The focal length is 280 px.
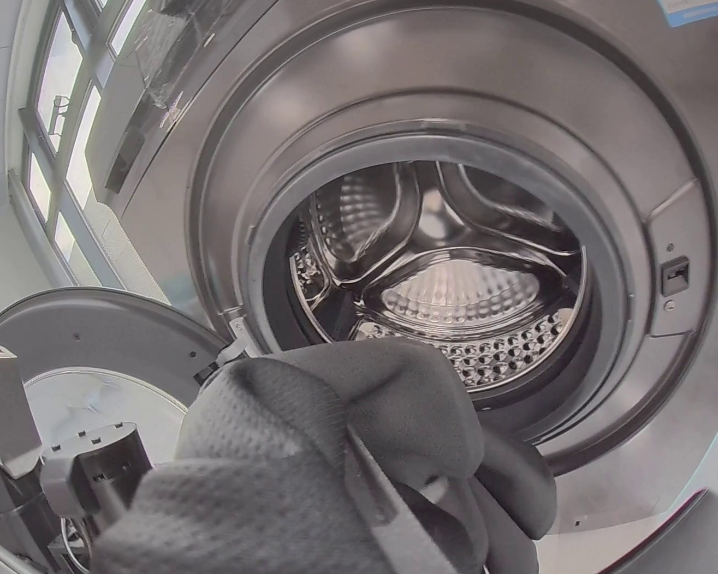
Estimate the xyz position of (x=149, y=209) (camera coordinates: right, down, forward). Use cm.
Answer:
(-22.4, -8.3, 24.7)

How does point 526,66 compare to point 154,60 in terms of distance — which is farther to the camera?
point 154,60

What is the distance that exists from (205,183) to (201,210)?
1.20 inches

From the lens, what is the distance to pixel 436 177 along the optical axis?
0.415m

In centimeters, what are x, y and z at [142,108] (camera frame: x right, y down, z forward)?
(-18.3, -15.5, 17.1)

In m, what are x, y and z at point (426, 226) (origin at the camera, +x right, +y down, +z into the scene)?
(0.113, -0.098, 0.464)

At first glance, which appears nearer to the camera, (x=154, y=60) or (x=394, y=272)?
(x=154, y=60)

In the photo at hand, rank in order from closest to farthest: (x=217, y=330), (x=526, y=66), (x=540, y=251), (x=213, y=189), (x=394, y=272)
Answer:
1. (x=526, y=66)
2. (x=213, y=189)
3. (x=217, y=330)
4. (x=540, y=251)
5. (x=394, y=272)

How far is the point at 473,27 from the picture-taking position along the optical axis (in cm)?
10.6

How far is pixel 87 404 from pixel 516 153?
1.379 feet

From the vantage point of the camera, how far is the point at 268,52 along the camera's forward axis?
134 mm

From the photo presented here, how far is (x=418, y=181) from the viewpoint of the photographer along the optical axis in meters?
0.426

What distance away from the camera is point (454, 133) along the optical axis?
140 mm

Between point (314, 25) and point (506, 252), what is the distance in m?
0.433

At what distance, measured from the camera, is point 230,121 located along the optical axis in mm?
172

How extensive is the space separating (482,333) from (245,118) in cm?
51.0

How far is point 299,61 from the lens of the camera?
0.138 metres

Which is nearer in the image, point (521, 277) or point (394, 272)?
point (521, 277)

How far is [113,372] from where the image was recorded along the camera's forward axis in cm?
22.3

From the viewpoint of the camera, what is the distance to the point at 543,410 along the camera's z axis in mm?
234

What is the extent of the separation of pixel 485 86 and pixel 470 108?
0.014 m

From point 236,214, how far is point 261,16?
6.07 inches

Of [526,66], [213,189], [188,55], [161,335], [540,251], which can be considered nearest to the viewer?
[526,66]
